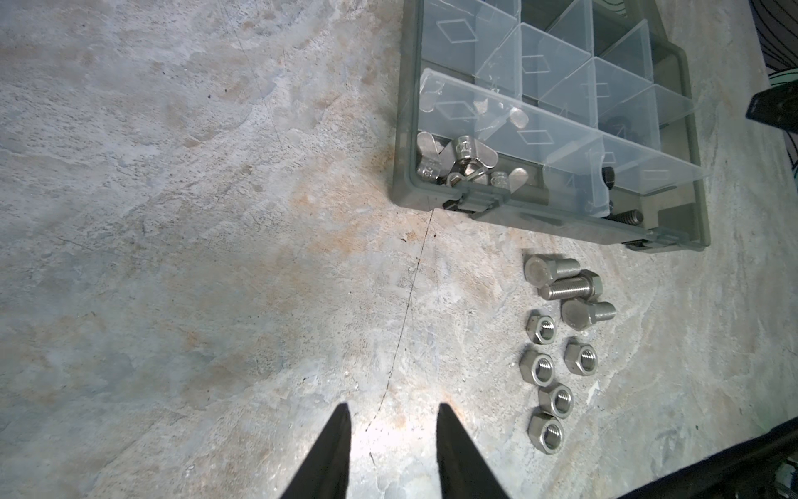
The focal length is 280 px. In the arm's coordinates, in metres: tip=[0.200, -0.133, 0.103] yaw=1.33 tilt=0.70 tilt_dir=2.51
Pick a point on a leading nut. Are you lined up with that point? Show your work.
Leading nut: at (536, 364)
Spot straight below the gripper: (344, 363)
Error right in the picture ~ 0.149 m
Error up in the picture ~ -0.008 m
Picture right, in the arm's axes = (cos(yaw), sin(yaw)) = (cos(1.33), sin(1.33)) = (0.238, 0.971)
Picture up, in the arm's axes = (-sin(yaw), cos(yaw)) = (-0.971, 0.238)
Move = error right * picture right + error up * picture up = 0.149 * (0.238, 0.971) + (-0.008) * (-0.971, 0.238) = (0.043, 0.143) m
Target = tip + move = (0.200, -0.133) + (0.043, 0.143) = (0.243, 0.010) m
Distance to move = sqrt(0.043**2 + 0.143**2) = 0.149 m
Lined up (within 0.02 m)? 0.149 >= 0.02, so no
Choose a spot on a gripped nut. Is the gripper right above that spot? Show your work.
Gripped nut: at (580, 354)
Spot straight below the gripper: (344, 363)
Error right in the picture ~ 0.196 m
Error up in the picture ~ -0.003 m
Picture right, in the arm's axes = (cos(yaw), sin(yaw)) = (cos(1.33), sin(1.33)) = (0.238, 0.971)
Picture up, in the arm's axes = (-sin(yaw), cos(yaw)) = (-0.971, 0.238)
Move = error right * picture right + error up * picture up = 0.196 * (0.238, 0.971) + (-0.003) * (-0.971, 0.238) = (0.050, 0.190) m
Target = tip + move = (0.200, -0.133) + (0.050, 0.190) = (0.250, 0.057) m
Distance to move = sqrt(0.050**2 + 0.190**2) = 0.196 m
Lined up (within 0.02 m)? 0.196 >= 0.02, so no
